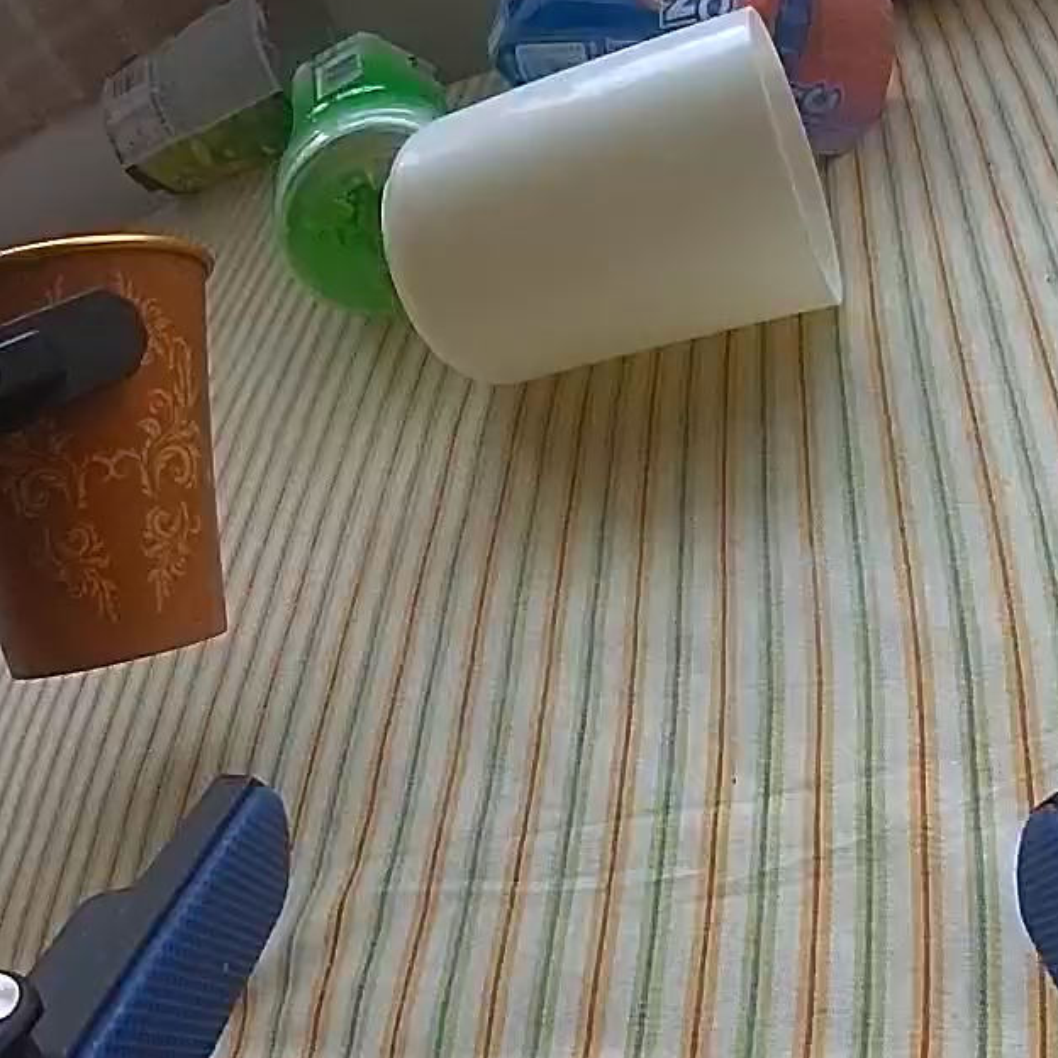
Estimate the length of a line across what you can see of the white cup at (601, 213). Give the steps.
Real size ≈ 6.8 cm
Edge pixels: (566, 70), (635, 352)
Size in the image = √((635 - 566)² + (352 - 70)²) = 290 px
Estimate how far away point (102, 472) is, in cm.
18.2
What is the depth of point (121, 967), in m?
0.075
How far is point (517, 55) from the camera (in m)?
0.320
